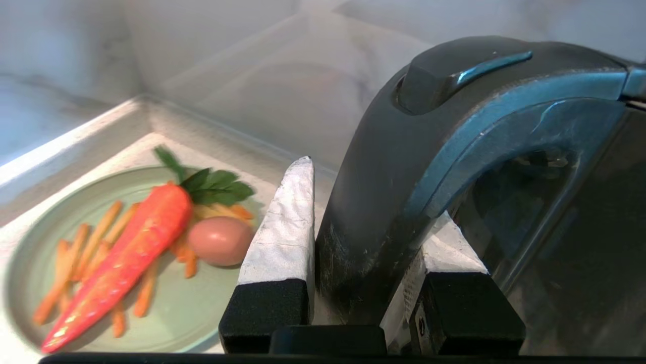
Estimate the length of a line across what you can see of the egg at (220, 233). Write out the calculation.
True size: about 4.6 cm
Endpoints: (213, 265), (224, 216)
Apparent size = sqrt((224 - 213)^2 + (265 - 216)^2) = 50 px
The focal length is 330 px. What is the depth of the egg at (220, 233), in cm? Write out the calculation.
Depth = focal length * true size / apparent size = 330 * 4.6 / 50 = 30.4 cm
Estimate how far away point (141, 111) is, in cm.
41.0
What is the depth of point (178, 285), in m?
0.290
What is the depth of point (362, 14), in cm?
24.6
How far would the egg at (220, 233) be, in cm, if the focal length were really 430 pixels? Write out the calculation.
Depth = focal length * true size / apparent size = 430 * 4.6 / 50 = 39.6 cm
